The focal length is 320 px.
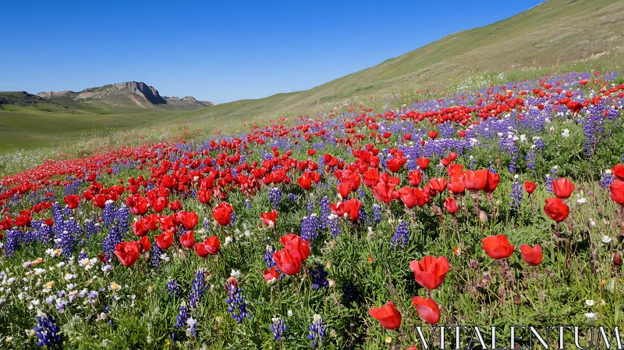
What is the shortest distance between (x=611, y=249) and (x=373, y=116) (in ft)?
37.1

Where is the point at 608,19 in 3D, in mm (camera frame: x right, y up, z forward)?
(29971, 15714, 31891)

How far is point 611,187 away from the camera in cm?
206

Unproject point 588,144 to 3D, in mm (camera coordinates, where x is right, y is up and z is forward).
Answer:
(3933, 438, 4492)

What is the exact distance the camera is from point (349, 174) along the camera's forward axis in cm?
404

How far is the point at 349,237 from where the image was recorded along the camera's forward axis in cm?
314

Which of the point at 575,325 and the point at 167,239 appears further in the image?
the point at 167,239

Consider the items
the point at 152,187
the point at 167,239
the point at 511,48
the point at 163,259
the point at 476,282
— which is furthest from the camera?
the point at 511,48

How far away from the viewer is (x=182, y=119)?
69.3 metres

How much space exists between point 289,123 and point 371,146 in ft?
41.3

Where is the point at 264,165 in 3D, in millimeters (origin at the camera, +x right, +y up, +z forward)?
(-747, 154, 5000)

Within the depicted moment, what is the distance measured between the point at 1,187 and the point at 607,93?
1752 centimetres

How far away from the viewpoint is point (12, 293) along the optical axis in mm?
3188

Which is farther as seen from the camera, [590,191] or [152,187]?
[152,187]

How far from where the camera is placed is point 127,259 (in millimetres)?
2621

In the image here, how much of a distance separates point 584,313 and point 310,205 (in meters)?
2.83

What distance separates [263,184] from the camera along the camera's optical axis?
5.67 m

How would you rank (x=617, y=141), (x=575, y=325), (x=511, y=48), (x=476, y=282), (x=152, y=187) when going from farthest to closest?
(x=511, y=48), (x=152, y=187), (x=617, y=141), (x=476, y=282), (x=575, y=325)

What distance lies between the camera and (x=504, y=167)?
4.97m

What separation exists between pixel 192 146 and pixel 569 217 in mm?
13330

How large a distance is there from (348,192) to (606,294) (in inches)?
83.3

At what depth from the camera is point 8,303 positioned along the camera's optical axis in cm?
309

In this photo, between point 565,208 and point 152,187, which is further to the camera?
point 152,187
